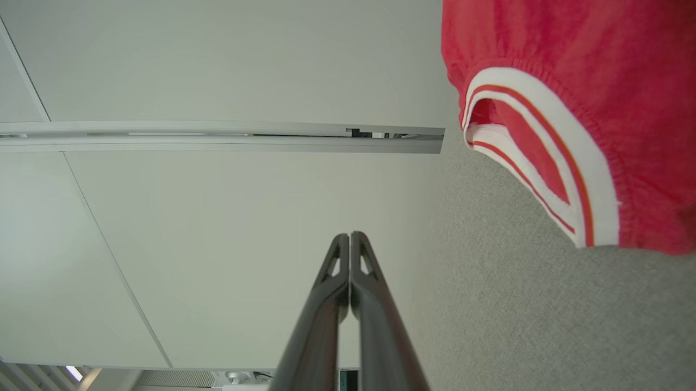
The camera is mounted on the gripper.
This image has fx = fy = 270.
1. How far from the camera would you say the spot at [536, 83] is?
0.128 m.
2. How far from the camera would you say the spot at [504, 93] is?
0.151 m.
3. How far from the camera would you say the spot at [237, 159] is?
0.702 m.
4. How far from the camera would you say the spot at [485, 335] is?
0.230 m.
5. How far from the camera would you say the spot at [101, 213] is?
0.756 m.
